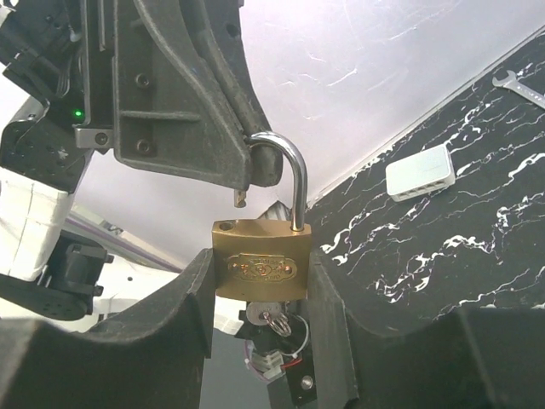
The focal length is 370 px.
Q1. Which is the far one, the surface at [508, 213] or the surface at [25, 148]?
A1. The surface at [508, 213].

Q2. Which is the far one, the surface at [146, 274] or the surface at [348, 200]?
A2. The surface at [348, 200].

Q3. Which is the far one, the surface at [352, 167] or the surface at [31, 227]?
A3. The surface at [352, 167].

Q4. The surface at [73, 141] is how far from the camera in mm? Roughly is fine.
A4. ~265 millimetres.

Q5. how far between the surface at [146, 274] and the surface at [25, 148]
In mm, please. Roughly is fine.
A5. ~247 millimetres.

